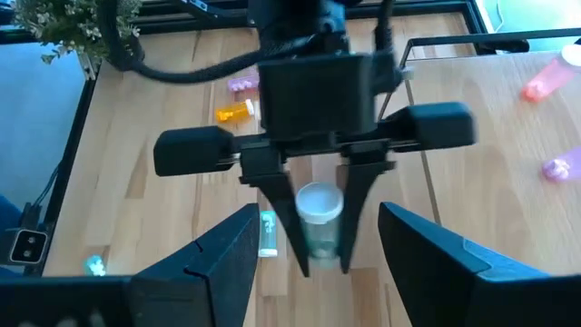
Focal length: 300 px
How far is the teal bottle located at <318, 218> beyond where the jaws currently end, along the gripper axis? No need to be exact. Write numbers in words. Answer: six centimetres
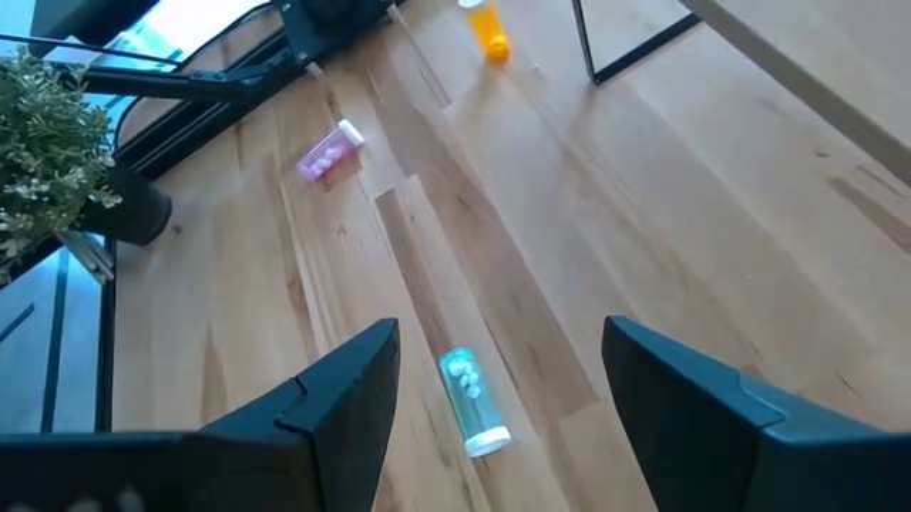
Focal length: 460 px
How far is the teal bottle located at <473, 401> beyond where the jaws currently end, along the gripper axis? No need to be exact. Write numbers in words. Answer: fourteen centimetres
